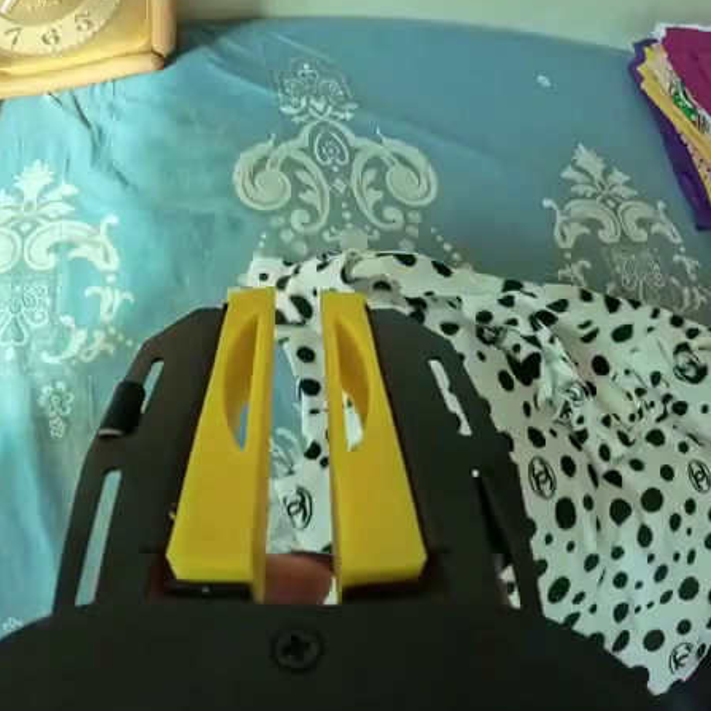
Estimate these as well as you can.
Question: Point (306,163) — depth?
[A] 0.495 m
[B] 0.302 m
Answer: [A]

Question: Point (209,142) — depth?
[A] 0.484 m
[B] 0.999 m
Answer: [A]

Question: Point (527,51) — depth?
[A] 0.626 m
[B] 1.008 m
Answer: [A]

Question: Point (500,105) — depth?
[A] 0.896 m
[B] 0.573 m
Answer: [B]

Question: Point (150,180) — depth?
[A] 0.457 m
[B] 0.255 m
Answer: [A]

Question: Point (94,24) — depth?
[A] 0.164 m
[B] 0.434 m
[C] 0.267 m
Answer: [B]

